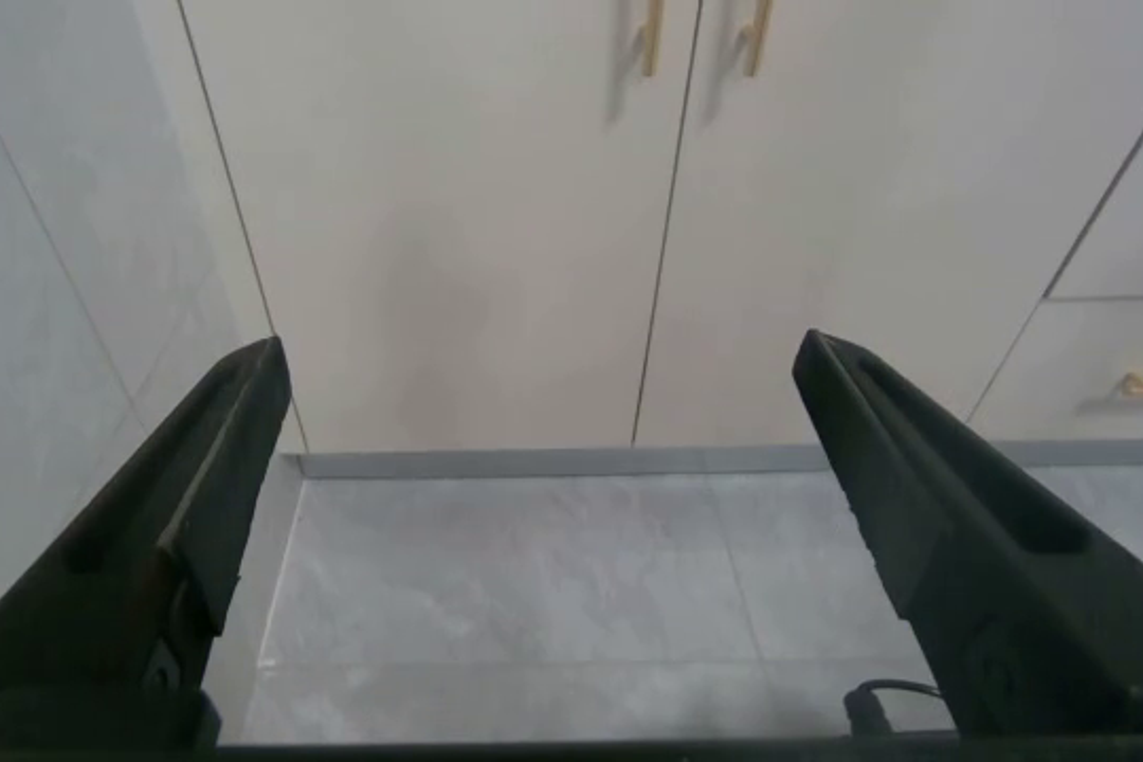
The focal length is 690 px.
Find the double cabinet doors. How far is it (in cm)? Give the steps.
Position in the image: (454, 212)
Opposite edges: (248, 226), (1082, 226)
Size in pixels = 1082 - 248 = 834 px
True size ≈ 79.9 cm
Depth = focal length * true size / size in pixels = 690 * 79.9 / 834 = 66.1 cm
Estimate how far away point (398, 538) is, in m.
0.878
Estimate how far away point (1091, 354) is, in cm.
76.7
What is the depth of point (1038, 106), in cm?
57.9
